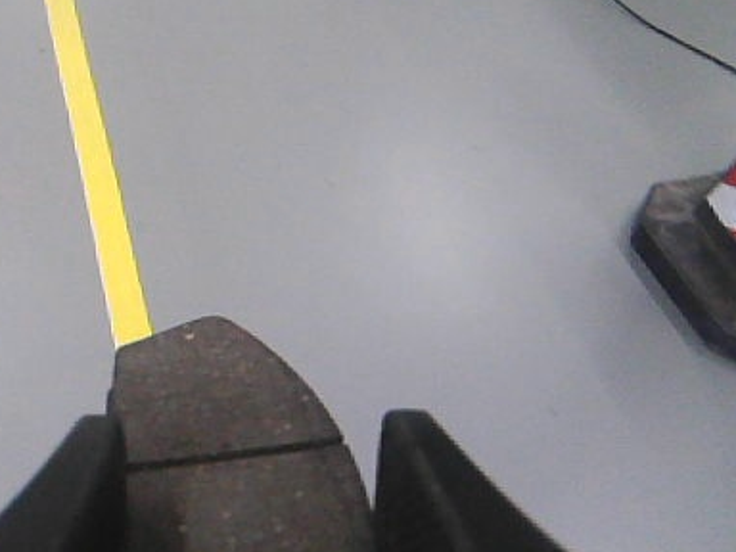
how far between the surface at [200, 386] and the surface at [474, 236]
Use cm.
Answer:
approx. 143.2 cm
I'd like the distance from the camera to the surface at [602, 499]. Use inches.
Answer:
approx. 50.9 in
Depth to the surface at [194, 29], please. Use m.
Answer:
approx. 1.794 m
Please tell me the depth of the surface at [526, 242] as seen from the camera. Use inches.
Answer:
approx. 62.0 in
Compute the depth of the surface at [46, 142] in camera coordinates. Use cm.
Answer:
approx. 151.2 cm
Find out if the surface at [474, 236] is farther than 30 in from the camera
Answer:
yes
